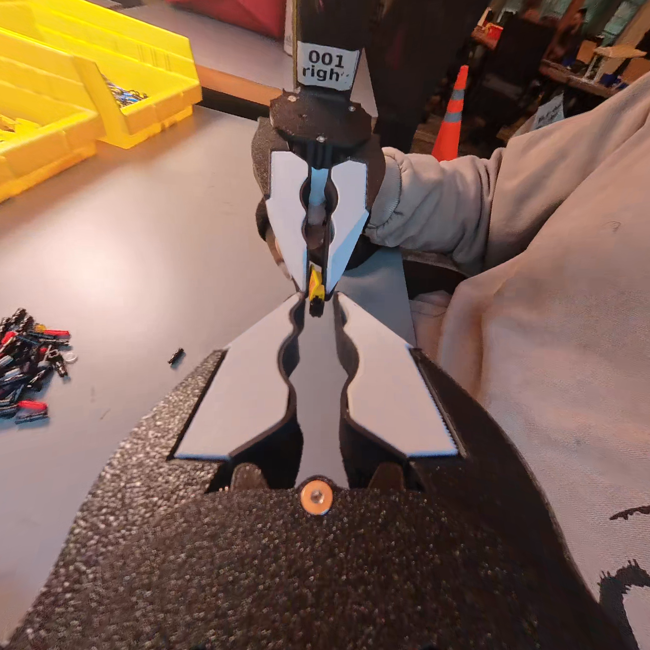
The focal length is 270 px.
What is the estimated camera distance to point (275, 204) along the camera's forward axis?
0.169 m

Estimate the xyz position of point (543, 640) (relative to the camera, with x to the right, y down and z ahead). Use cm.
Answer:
(3.0, 4.3, 3.7)

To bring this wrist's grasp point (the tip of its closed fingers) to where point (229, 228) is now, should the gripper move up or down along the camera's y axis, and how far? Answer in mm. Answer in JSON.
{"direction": "up", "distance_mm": 110}

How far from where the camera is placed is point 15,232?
0.910 feet

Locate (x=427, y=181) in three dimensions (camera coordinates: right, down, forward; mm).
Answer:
(119, -167, 317)

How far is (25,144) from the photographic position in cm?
28.2

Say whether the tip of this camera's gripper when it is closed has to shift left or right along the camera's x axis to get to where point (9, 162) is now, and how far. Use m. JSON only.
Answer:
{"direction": "left", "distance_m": 0.317}

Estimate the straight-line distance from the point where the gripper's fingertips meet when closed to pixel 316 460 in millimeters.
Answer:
137

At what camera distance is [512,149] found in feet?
1.077

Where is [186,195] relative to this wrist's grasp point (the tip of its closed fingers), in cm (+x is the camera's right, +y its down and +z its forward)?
(-18.9, -16.2, 22.0)

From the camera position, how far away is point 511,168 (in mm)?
325

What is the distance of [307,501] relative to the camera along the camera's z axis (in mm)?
52

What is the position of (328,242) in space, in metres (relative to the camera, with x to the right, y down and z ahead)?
(0.002, -0.050, 0.165)

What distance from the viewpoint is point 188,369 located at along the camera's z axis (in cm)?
23.5

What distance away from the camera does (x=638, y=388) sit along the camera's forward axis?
0.158 m

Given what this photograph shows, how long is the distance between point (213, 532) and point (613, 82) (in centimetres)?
457.5

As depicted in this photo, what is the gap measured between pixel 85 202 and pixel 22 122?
157mm

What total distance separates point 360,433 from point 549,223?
301mm

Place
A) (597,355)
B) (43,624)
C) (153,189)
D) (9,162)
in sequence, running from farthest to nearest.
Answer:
1. (153,189)
2. (9,162)
3. (597,355)
4. (43,624)

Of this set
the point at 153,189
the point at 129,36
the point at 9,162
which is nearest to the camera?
the point at 9,162

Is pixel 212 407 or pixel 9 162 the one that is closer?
pixel 212 407

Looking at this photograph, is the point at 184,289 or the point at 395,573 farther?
the point at 184,289

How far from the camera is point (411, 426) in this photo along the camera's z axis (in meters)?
0.070

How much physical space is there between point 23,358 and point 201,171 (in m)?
0.336

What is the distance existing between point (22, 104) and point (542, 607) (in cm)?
61.8

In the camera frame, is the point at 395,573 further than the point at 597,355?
No

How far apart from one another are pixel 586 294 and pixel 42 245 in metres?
0.482
